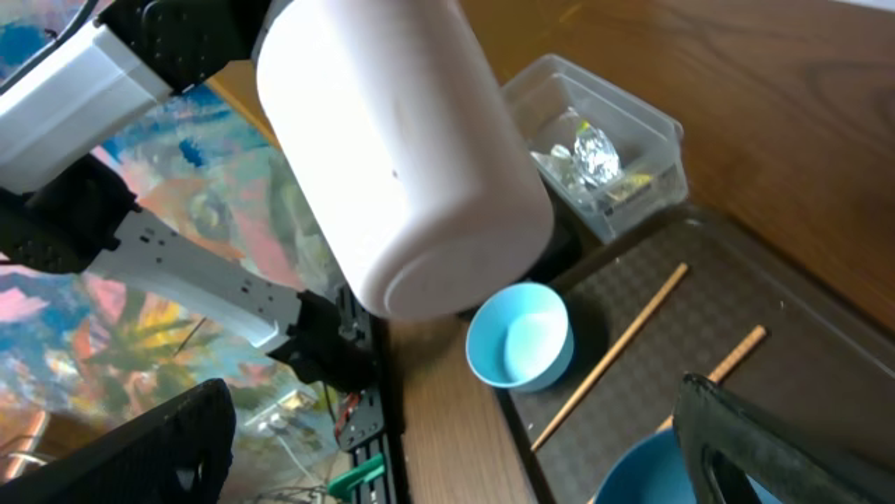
tool tip to the small light blue cup at <520, 342> along axis (centimeters) = 35.7
sideways move to the small light blue cup at <520, 342> (centimeters; positive means right) = 8.6
